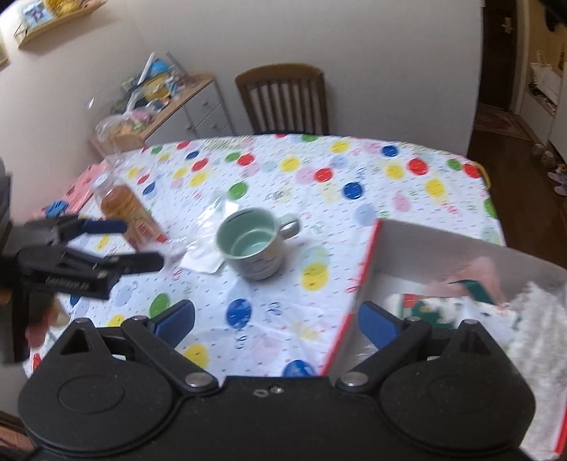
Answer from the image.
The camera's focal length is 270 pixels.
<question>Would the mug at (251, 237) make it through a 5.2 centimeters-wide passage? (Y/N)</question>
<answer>N</answer>
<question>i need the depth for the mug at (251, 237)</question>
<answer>around 16.5 inches</answer>
